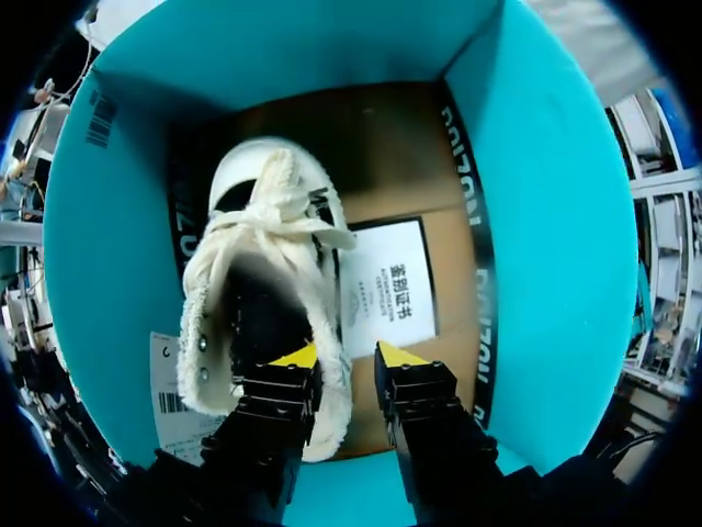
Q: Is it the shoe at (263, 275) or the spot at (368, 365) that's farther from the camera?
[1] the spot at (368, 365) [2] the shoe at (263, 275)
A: 1
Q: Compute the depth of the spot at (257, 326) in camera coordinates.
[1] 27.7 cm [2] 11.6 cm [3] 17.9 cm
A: 2
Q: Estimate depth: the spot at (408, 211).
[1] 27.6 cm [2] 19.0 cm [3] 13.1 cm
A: 2
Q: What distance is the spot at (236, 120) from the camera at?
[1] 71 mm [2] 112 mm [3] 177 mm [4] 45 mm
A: 3
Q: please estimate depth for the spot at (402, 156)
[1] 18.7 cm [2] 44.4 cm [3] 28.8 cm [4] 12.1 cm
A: 1
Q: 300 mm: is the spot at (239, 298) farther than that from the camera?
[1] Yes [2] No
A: 2
